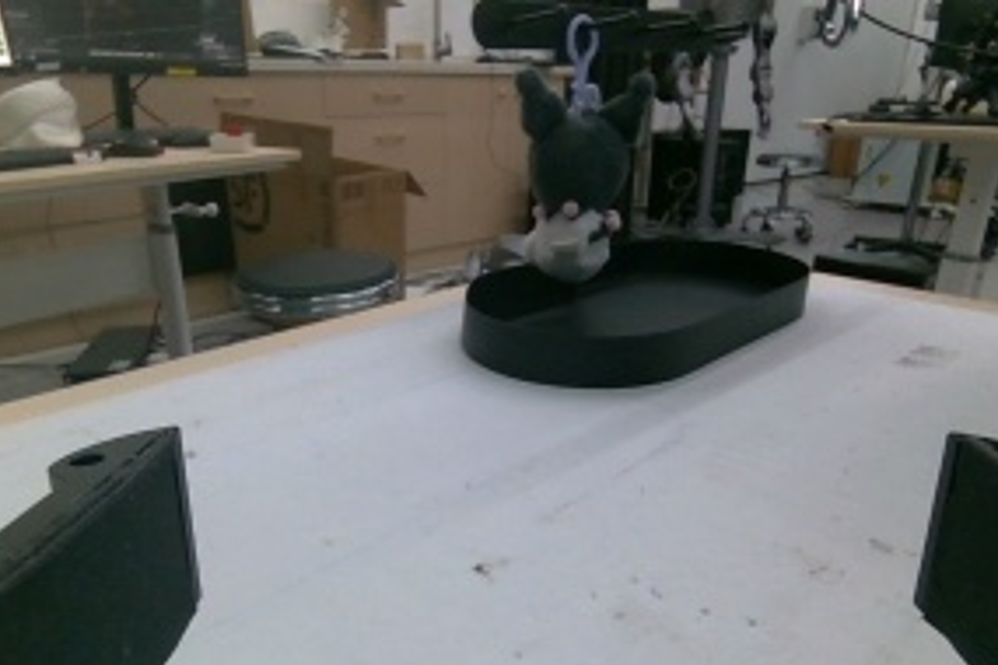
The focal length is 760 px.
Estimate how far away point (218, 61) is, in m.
1.828
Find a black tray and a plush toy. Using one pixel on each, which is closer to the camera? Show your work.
Black tray: pixel (684, 299), depth ≈ 57.6 cm
Plush toy: pixel (579, 134), depth ≈ 46.3 cm
Depths: 46.3 < 57.6
Closer to the camera: plush toy
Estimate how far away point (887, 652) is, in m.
0.223
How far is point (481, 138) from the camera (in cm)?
324.1
